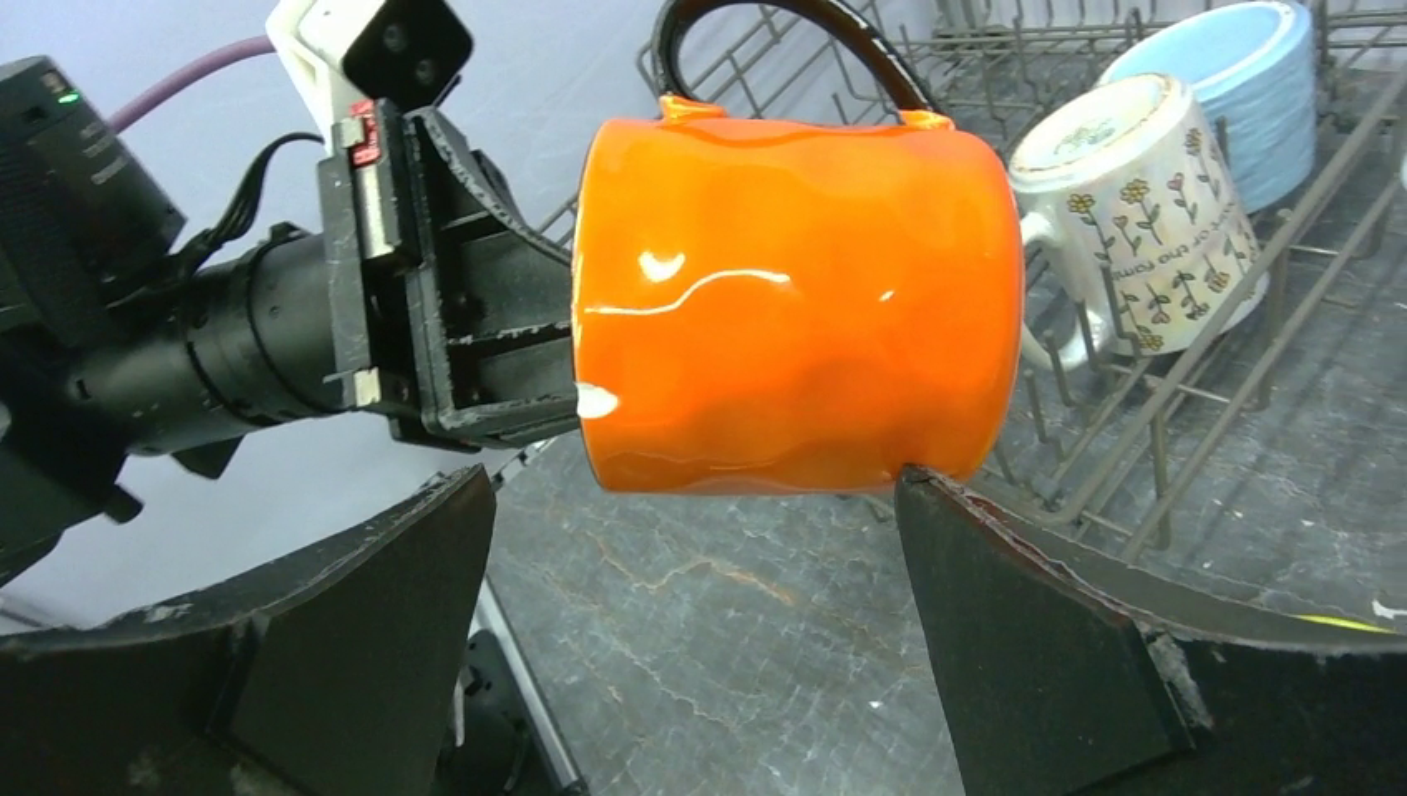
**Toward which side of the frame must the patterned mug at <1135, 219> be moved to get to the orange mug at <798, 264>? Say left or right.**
left

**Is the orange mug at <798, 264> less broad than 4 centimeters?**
no

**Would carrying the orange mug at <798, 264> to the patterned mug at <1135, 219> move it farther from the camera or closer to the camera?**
farther

